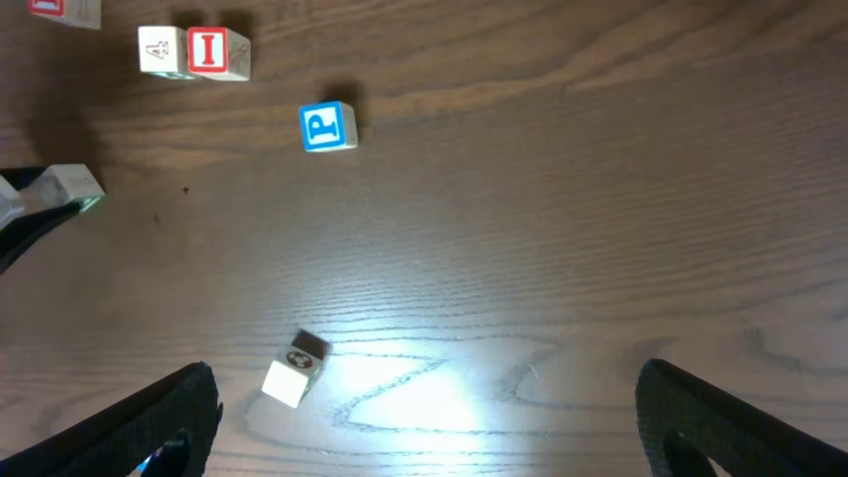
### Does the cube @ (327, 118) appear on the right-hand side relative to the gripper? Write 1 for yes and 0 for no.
0

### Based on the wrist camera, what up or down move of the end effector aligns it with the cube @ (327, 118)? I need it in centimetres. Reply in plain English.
You need 2.4cm up.

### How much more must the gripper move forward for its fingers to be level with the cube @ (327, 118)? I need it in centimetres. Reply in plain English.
Looks like 22.1cm.

